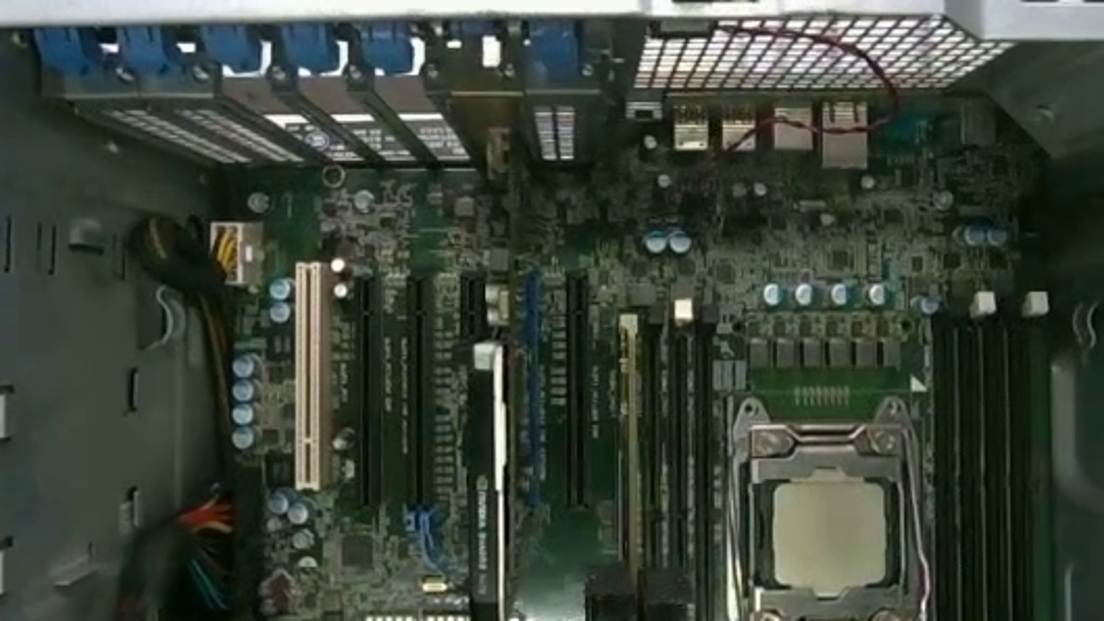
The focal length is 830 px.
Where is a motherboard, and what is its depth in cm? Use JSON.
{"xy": [732, 357], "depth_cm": 32.3}
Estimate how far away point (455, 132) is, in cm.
26.4
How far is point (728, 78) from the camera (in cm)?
27.7
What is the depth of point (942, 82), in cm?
28.3
